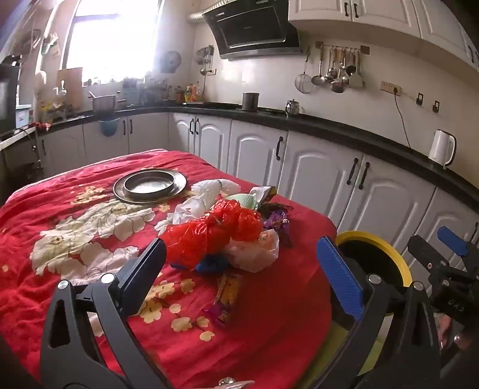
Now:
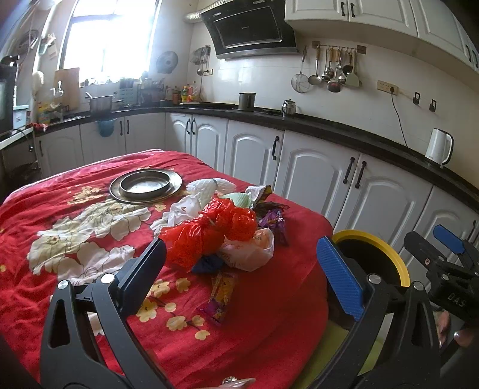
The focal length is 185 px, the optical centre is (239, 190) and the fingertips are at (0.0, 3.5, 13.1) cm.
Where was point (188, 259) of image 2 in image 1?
[193, 258]
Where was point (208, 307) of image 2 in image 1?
[213, 308]
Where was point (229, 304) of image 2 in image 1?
[234, 306]
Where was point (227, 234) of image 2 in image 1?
[232, 235]
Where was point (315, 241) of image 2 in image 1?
[316, 241]
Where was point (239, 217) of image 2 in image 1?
[246, 216]
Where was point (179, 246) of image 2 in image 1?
[184, 244]
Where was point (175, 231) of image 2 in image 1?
[181, 228]
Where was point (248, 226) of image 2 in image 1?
[253, 226]
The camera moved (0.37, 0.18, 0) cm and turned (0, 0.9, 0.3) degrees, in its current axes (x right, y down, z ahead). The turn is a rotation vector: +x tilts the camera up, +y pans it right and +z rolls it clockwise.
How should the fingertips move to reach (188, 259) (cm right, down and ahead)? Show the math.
Same point in image 1: (193, 258)
Lens distortion: small
Without the rotation = (193, 258) rotated by (0, -0.9, -0.3) degrees = (190, 259)
Shift in x = 190 - 188 = 2 px, too small to triangulate
Estimated depth ~ 19.7 cm
Right of the camera ~ -5.9 cm
Down from the camera ~ 8.0 cm
Offset = (right, down, depth) - fingertips = (-5.9, 8.0, 19.7) - (0.0, 3.5, 13.1) = (-5.9, 4.5, 6.6) cm
Between the fingers? no
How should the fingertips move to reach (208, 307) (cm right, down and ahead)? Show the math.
Same point in image 1: (213, 308)
Lens distortion: too large to triangulate
Estimated depth ~ 18.0 cm
Right of the camera ~ -3.5 cm
Down from the camera ~ 13.5 cm
Offset = (right, down, depth) - fingertips = (-3.5, 13.5, 18.0) - (0.0, 3.5, 13.1) = (-3.5, 10.0, 4.9) cm
Between the fingers? no
